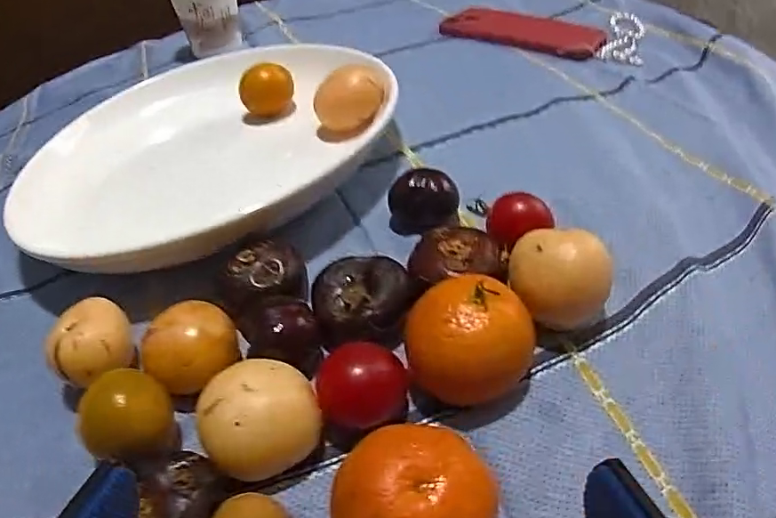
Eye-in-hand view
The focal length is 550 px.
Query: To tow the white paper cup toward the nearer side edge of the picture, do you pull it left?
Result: yes
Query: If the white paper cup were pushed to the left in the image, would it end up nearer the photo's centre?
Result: no
